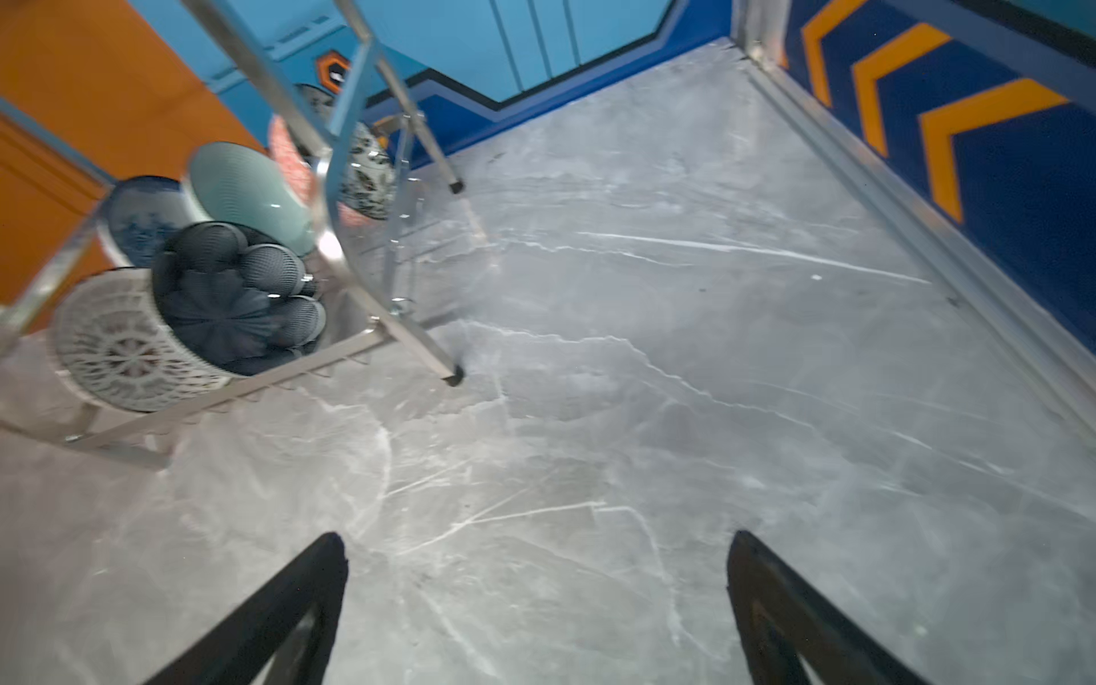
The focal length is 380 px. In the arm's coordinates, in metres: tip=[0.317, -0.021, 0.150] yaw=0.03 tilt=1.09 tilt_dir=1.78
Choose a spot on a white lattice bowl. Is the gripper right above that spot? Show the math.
White lattice bowl: pixel (127, 365)
Spot straight below the gripper: (621, 587)
Gap right in the image ≈ -0.329 m
Gap up in the image ≈ 0.125 m
Image right, in the arm's axes = (cos(yaw), sin(yaw)) = (cos(0.03), sin(0.03)) = (1.000, 0.030)
Image up, in the arm's axes = (-sin(yaw), cos(yaw)) = (-0.030, 1.000)
Move = gap right * image right + gap up * image up = -0.329 * (1.000, 0.030) + 0.125 * (-0.030, 1.000) = (-0.333, 0.115) m
New position = tip + move = (0.317, -0.021) + (-0.333, 0.115) = (-0.016, 0.094) m
Distance to move = sqrt((-0.333)^2 + 0.115^2) = 0.352 m
Lined up (within 0.02 m)? 0.352 >= 0.02, so no
